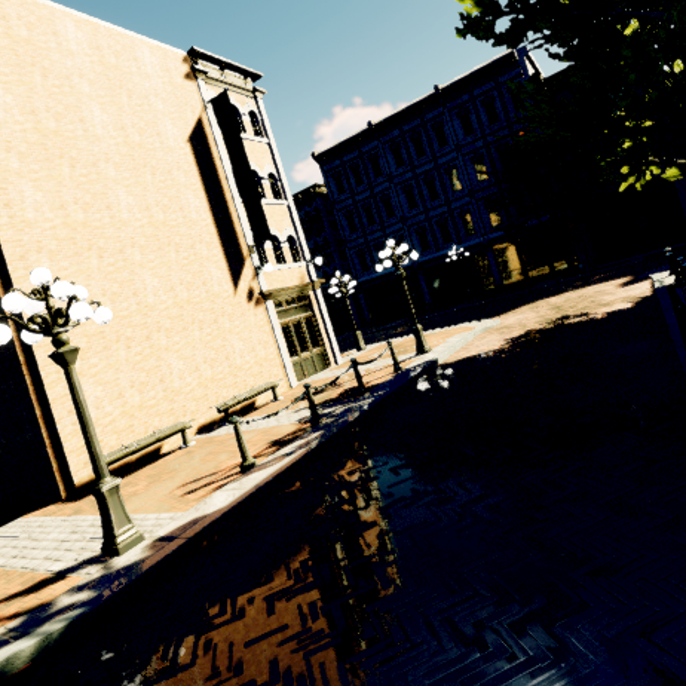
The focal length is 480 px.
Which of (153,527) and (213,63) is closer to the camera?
(153,527)

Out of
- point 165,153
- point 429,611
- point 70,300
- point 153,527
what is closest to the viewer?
point 429,611

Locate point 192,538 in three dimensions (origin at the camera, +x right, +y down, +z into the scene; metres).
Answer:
(-1.80, 2.31, 5.93)

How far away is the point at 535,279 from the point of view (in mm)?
28974

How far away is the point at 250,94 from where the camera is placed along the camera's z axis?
1777 centimetres

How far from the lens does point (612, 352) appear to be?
8.66 metres

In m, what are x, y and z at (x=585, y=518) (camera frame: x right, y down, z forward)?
(2.00, 1.43, 4.00)

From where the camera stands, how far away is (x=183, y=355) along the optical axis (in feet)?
42.7

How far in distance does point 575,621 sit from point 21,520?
33.2ft

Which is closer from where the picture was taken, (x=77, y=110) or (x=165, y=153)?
(x=77, y=110)

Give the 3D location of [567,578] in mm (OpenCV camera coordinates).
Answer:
(1558, 1613, 3401)

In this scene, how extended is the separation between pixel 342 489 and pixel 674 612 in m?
3.97

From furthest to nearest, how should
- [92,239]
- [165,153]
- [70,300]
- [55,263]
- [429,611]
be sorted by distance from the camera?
1. [165,153]
2. [92,239]
3. [55,263]
4. [70,300]
5. [429,611]

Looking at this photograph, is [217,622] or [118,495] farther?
[118,495]

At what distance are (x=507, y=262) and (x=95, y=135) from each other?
24.3 meters

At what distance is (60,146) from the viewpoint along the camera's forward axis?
36.9 ft

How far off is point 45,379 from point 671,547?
10.9 metres

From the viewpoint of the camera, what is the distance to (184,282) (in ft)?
44.3

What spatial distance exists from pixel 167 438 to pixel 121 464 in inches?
42.6

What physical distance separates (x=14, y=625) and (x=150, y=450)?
6798 millimetres

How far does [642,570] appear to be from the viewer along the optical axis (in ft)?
10.6

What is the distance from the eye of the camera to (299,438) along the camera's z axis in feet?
29.6

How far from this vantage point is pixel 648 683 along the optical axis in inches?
98.1
